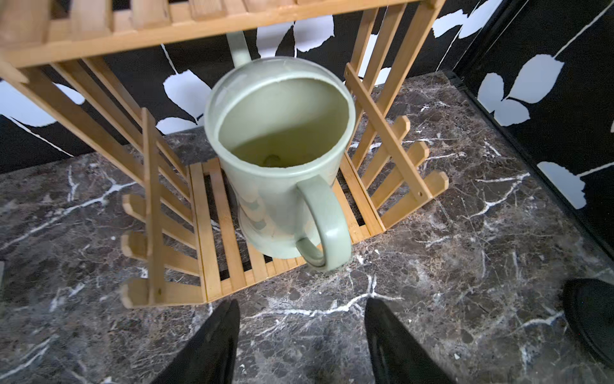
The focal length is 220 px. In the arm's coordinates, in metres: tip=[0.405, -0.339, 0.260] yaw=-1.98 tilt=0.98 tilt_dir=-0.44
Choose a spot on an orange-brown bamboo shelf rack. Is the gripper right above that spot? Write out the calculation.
Orange-brown bamboo shelf rack: pixel (48, 45)
Where the gripper would land: (292, 311)
Error right in the image ≈ -0.130 m
Error up in the image ≈ 0.109 m
Image right, in the arm's axes = (cos(yaw), sin(yaw)) = (cos(-1.98), sin(-1.98)) = (-0.398, -0.917)
Image up, in the arm's axes = (-sin(yaw), cos(yaw)) = (0.917, -0.398)
Move = error right * image right + error up * image up = -0.130 * (-0.398, -0.917) + 0.109 * (0.917, -0.398) = (0.152, 0.076) m
New position = tip + move = (0.405, -0.339) + (0.152, 0.076) = (0.557, -0.263) m
Distance to move = sqrt(0.152^2 + 0.076^2) = 0.170 m
Lined up (within 0.02 m)? 0.170 >= 0.02, so no
